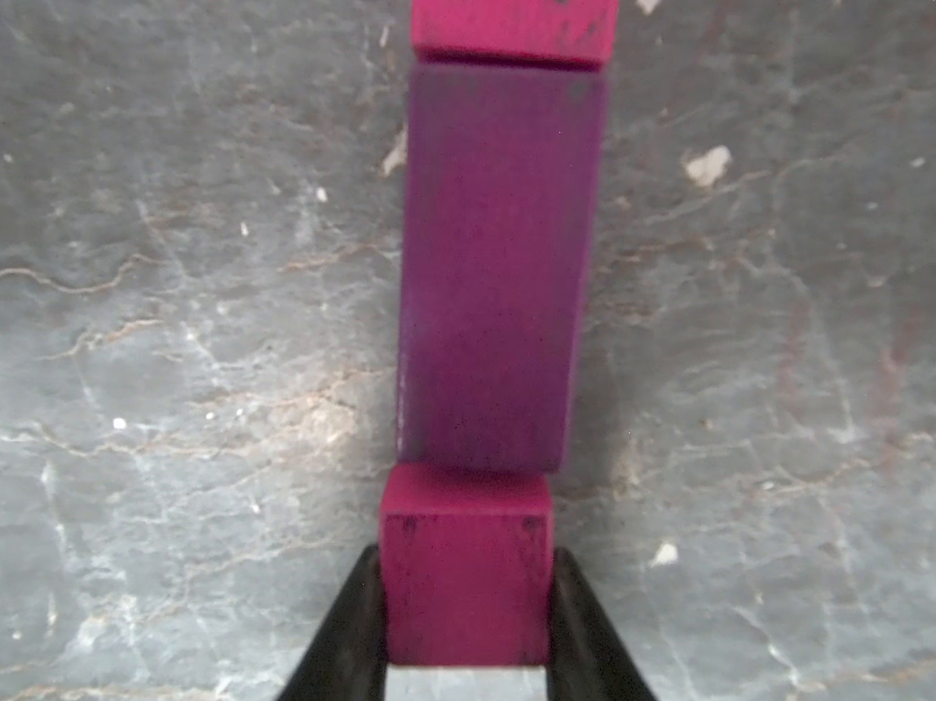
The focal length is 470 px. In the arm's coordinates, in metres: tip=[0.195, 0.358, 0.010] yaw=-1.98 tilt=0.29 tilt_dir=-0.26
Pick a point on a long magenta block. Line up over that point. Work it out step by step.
Long magenta block: at (464, 524)
Spot straight below the gripper: (477, 567)
Error right in the image: about -0.001 m
Error up in the image: about 0.018 m
Image right, in the arm's axes = (cos(yaw), sin(yaw)) = (cos(-1.98), sin(-1.98)) = (-0.398, -0.917)
Image up, in the arm's axes = (-sin(yaw), cos(yaw)) = (0.917, -0.398)
Move = error right * image right + error up * image up = -0.001 * (-0.398, -0.917) + 0.018 * (0.917, -0.398) = (0.017, -0.006) m
Goal = tip + move = (0.195, 0.358) + (0.017, -0.006) = (0.212, 0.352) m
Distance to move = sqrt(0.017^2 + (-0.006)^2) = 0.018 m
Lined up already (within 0.02 m)? 0.018 < 0.02, so yes
